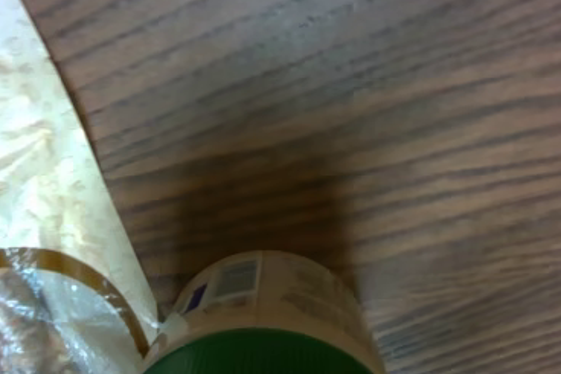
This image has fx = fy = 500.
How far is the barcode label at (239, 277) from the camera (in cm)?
13.4
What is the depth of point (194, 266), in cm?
16.8
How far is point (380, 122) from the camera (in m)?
0.153
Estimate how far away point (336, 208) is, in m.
0.161
